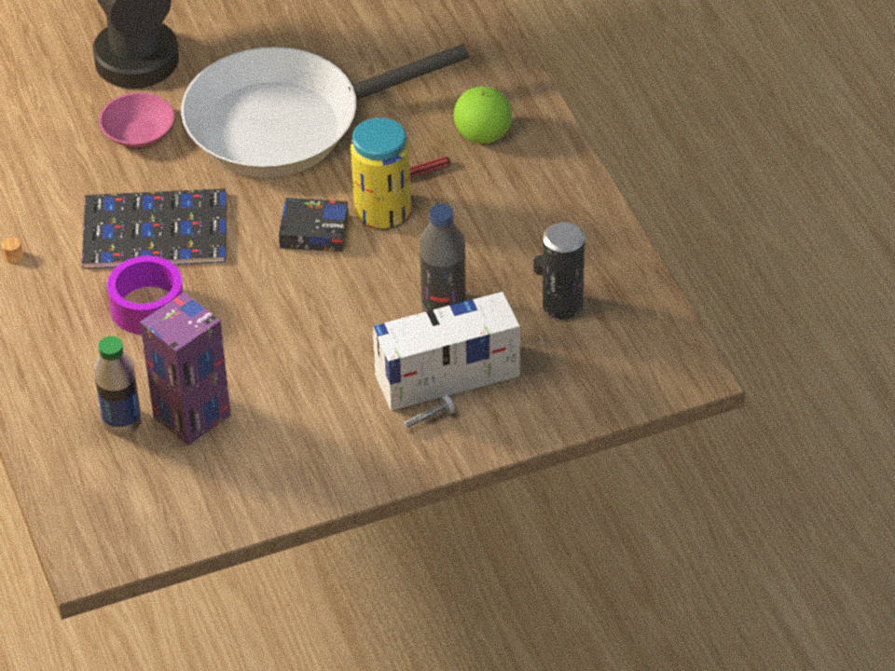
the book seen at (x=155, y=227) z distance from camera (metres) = 3.89
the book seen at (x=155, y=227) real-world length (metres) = 0.19
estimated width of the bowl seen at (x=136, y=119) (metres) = 0.10
